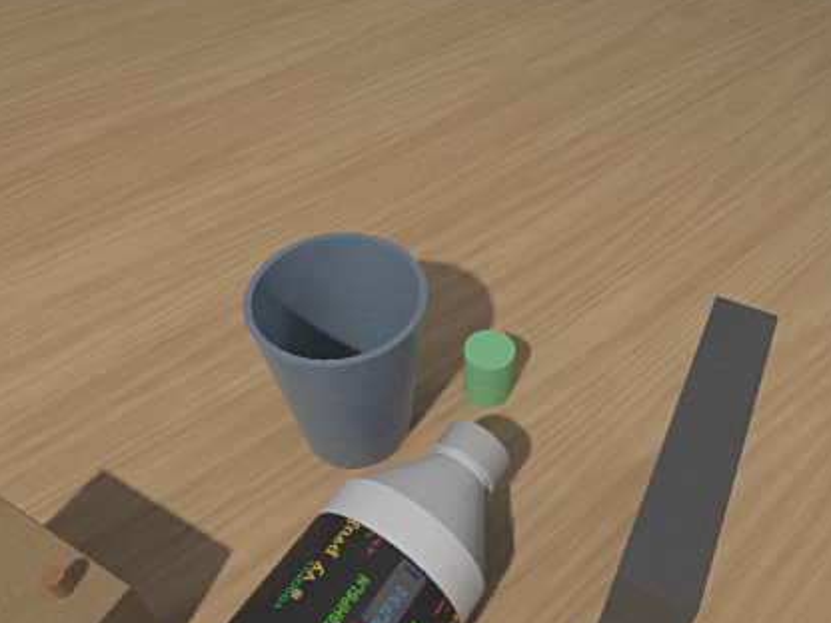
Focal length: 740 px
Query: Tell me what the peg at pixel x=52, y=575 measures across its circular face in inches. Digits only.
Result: 0.3
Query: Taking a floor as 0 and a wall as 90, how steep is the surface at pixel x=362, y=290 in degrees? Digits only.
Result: 83
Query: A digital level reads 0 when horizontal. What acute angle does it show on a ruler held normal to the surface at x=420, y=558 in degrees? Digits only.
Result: 62
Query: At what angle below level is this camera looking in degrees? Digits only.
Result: 48
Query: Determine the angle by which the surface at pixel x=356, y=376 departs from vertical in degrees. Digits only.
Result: 7
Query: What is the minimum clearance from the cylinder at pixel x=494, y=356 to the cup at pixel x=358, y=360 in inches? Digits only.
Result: 1.0
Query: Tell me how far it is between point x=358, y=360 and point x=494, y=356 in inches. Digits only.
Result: 3.7
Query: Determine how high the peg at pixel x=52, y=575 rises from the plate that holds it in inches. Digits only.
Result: 0.4
